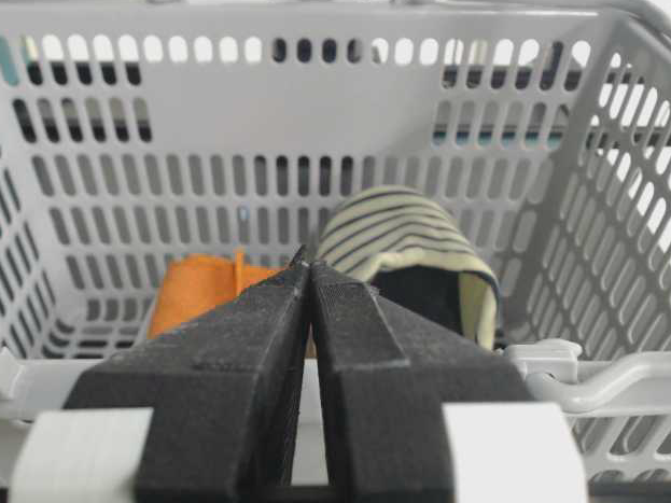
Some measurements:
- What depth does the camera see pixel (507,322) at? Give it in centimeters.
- I'd estimate 57.7 cm.
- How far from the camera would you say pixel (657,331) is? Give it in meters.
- I'd say 0.370 m.
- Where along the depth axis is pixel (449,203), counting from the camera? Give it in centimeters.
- I'd estimate 51.3 cm.
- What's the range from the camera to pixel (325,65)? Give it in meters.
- It's 0.431 m away.
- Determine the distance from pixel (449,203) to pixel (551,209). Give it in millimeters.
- roughly 78 mm
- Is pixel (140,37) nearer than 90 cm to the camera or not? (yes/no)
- yes
